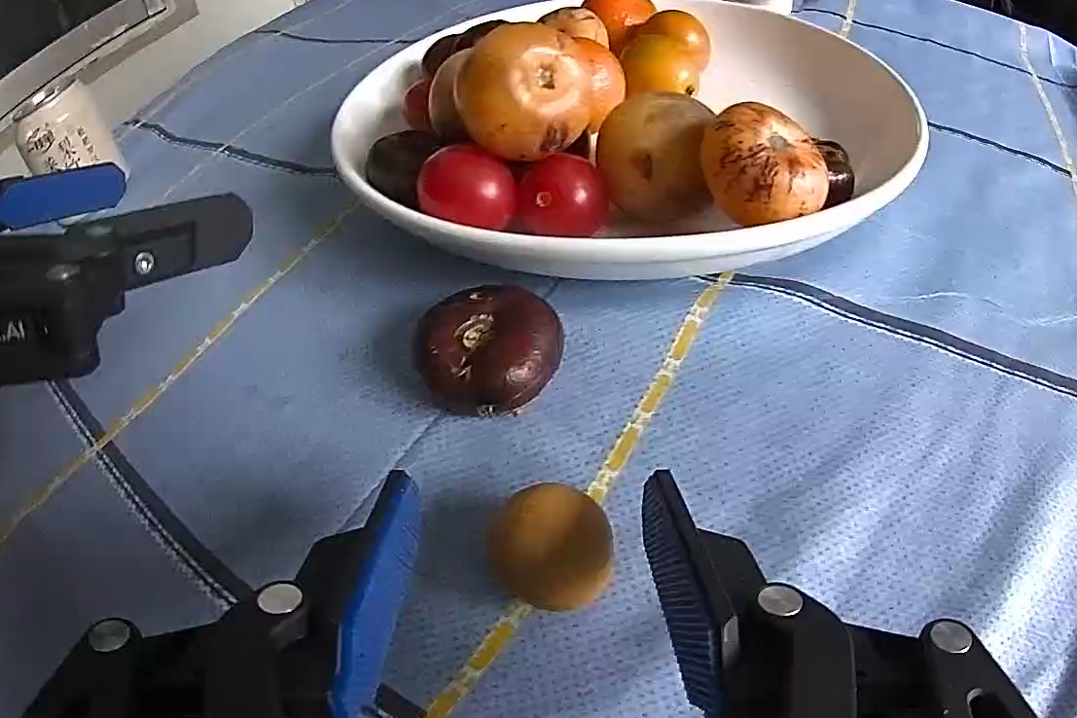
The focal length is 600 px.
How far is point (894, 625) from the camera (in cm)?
11.1
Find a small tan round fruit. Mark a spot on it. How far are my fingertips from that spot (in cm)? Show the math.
Where the fingertips would meet: at (538, 500), depth: about 12.9 cm
Small tan round fruit: at (548, 543), depth: about 12.0 cm
Forward = object depth - fingertip depth = 12.0 - 12.9 = -0.9 cm
Right of the fingertips: about 0.2 cm
Down from the fingertips: about 0.7 cm
Total distance = sqrt(forward^2 + right^2 + down^2) = sqrt((-0.9)^2 + 0.2^2 + 0.7^2) = 1.2 cm
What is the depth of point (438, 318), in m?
0.169
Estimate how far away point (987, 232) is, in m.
0.194
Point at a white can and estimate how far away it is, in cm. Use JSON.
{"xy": [61, 129], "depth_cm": 27.2}
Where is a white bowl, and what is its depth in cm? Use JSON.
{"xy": [840, 90], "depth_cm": 24.8}
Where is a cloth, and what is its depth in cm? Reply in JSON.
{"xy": [1018, 407], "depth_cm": 14.1}
